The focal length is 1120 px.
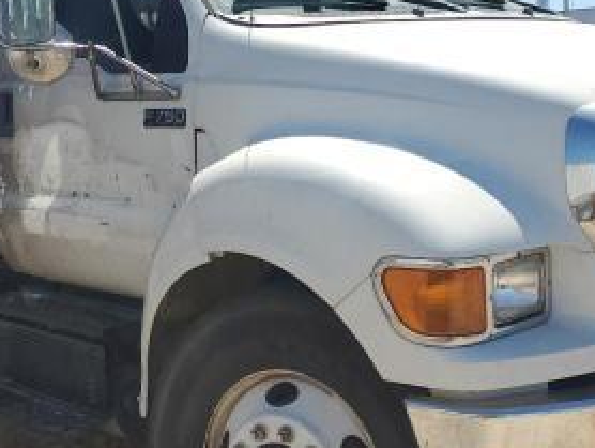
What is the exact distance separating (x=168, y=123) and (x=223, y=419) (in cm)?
102

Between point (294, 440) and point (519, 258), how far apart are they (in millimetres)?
819

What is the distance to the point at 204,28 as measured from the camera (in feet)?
11.8

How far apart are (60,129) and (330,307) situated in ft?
5.43

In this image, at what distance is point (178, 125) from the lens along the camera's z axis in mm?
3656

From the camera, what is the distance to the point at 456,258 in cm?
262

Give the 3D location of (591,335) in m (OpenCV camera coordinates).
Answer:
(0.71, 0.27, 2.70)

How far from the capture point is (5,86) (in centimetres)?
445

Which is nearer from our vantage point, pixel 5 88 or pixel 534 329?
pixel 534 329

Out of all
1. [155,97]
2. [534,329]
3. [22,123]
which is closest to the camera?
[534,329]

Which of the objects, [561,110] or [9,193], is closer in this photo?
[561,110]

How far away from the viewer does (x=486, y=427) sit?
2.61 m

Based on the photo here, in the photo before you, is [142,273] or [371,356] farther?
[142,273]

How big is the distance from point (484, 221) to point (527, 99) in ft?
1.23

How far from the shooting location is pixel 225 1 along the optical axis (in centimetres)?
368

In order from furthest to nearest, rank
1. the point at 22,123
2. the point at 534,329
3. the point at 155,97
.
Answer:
the point at 22,123 > the point at 155,97 > the point at 534,329

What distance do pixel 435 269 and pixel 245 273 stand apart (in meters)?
0.87

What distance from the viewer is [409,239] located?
2669 mm

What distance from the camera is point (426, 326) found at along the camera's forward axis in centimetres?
268

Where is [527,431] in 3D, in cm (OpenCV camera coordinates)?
(53, 48, 261)

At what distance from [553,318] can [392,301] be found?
40 cm

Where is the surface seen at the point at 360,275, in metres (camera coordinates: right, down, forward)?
(0.16, 0.13, 2.77)

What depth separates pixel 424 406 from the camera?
2697 mm
